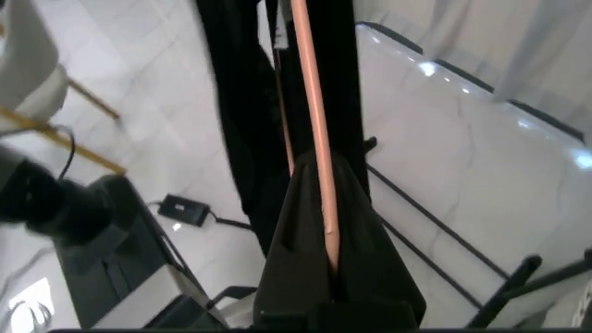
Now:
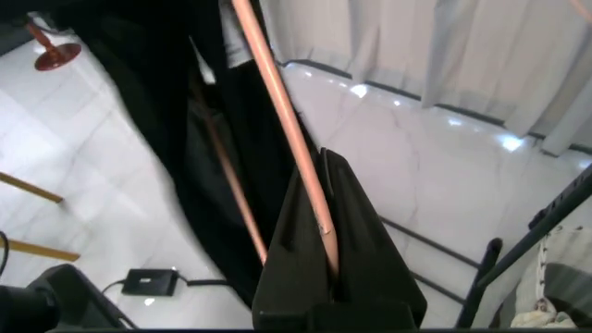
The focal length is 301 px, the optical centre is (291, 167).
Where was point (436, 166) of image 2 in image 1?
[490, 166]
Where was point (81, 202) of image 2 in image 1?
[134, 123]
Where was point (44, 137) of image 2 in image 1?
[110, 55]
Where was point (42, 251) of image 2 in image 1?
[97, 159]
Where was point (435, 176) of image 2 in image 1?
[486, 176]
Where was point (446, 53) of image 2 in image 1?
[540, 44]
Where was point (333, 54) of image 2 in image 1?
[409, 23]
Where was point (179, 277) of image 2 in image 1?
[210, 213]
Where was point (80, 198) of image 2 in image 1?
[133, 119]
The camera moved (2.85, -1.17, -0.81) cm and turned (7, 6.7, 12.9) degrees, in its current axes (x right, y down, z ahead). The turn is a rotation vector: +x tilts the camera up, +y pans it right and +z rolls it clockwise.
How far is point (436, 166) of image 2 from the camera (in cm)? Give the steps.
Same point in image 1: (490, 166)
Lens distortion: small
Corrected for the turn = (490, 166) rotated by (-7, -6.7, -12.9) degrees = (442, 164)
Shift in x = 442 - 436 = 6 px, too small to triangulate
Depth: about 131.3 cm
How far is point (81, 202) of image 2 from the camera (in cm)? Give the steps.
Same point in image 1: (134, 123)
Lens distortion: small
Corrected for the turn = (134, 123) rotated by (-7, -6.7, -12.9) degrees = (85, 201)
Shift in x = 85 - 81 = 4 px, too small to triangulate
Depth: about 154.7 cm
